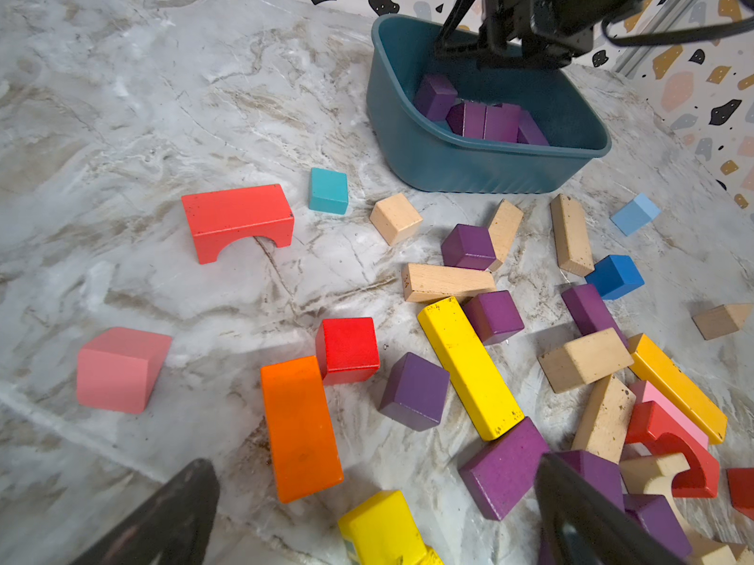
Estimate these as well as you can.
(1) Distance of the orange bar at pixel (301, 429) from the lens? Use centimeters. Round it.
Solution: 15 centimeters.
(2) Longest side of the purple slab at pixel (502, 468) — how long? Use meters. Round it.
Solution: 0.06 meters.
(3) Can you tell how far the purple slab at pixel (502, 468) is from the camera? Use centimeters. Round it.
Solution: 19 centimeters.
